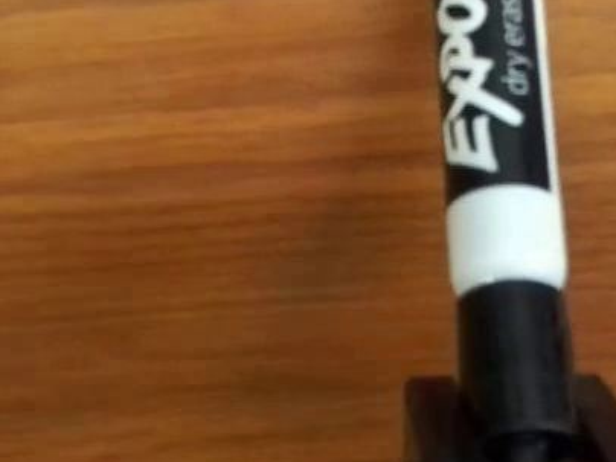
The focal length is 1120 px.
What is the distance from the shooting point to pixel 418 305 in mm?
232

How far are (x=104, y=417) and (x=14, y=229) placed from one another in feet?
0.143

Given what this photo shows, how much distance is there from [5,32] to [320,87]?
0.061 metres

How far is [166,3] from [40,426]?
92 mm

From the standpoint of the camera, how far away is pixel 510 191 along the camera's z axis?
0.533ft

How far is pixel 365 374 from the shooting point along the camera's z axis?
0.235 meters

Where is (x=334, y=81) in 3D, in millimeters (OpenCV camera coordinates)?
(5, -29, 222)

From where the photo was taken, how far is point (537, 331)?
0.504 ft

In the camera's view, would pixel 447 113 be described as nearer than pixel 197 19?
Yes

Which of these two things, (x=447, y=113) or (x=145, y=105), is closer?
(x=447, y=113)

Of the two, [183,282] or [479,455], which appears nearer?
[479,455]

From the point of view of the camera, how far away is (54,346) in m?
0.233

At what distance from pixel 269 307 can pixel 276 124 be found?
0.038m

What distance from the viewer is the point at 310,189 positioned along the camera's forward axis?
0.227 metres

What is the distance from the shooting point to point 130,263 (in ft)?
0.753

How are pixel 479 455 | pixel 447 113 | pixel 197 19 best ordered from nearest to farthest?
pixel 479 455
pixel 447 113
pixel 197 19

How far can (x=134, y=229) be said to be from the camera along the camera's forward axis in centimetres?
22.8

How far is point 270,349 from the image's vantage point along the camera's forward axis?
23.4cm

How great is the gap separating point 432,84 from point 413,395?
83 mm

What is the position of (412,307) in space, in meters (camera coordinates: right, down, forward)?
(0.022, 0.016, 0.232)

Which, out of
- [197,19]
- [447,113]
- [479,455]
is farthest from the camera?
[197,19]

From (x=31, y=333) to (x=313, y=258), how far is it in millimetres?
61

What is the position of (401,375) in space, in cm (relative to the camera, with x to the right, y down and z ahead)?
(2.0, 3.1, 23.5)
